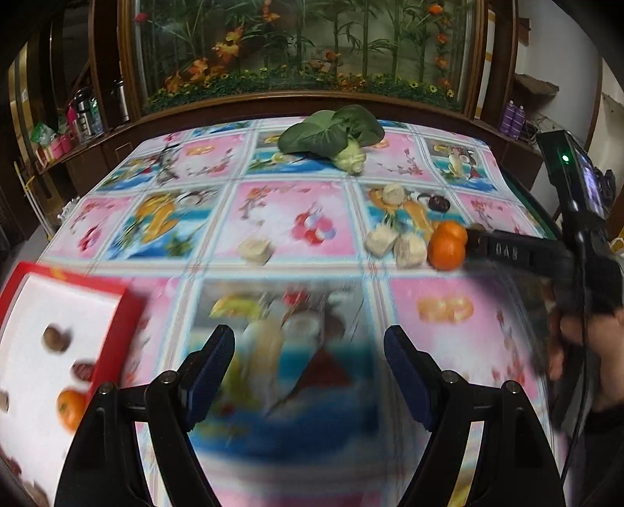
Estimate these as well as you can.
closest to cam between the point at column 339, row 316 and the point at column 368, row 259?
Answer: The point at column 339, row 316.
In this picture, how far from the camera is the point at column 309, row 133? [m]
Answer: 0.279 meters.
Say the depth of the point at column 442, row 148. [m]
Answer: 0.333 meters.
